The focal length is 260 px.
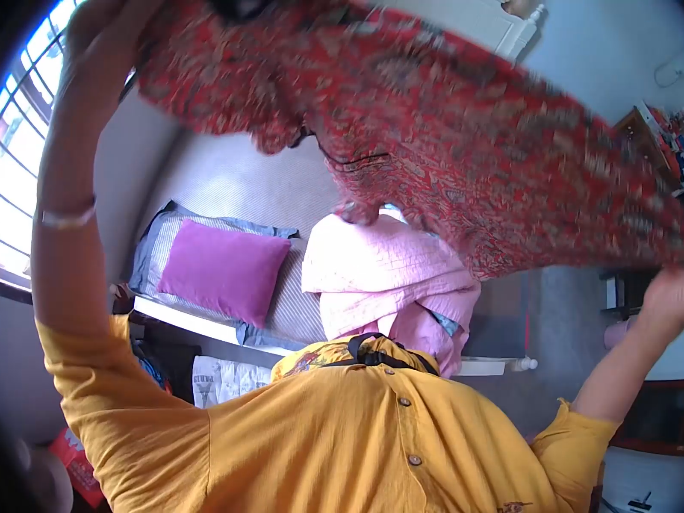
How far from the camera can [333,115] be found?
0.222 m

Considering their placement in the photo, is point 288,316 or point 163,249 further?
point 163,249

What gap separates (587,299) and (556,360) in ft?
1.761

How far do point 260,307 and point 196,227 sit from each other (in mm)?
364

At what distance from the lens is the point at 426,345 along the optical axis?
723 mm

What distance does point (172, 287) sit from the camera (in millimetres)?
711

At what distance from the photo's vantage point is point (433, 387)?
277 millimetres

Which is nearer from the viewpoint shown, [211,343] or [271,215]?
[271,215]

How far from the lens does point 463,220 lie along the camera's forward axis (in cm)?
39.6

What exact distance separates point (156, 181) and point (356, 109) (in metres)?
1.147

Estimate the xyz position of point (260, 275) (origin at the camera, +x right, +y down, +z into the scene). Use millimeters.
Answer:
(-236, 53, 731)

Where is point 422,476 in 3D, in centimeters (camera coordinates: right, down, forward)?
(6.0, 18.4, 15.5)

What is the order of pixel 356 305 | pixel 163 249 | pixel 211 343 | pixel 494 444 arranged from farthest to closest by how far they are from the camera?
pixel 211 343
pixel 163 249
pixel 356 305
pixel 494 444

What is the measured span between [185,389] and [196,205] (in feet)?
2.663

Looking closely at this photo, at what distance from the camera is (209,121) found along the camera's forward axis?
0.197m

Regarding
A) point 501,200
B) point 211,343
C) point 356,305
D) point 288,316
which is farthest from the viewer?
point 211,343

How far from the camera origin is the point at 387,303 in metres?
0.650

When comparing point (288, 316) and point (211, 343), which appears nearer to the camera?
point (288, 316)

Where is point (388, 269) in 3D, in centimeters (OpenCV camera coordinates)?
(11.8, 3.3, 66.2)

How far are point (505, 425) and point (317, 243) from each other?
2.259ft

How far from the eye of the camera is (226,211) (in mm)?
996

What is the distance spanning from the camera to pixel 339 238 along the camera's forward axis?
76.2cm

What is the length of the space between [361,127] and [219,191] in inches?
38.20
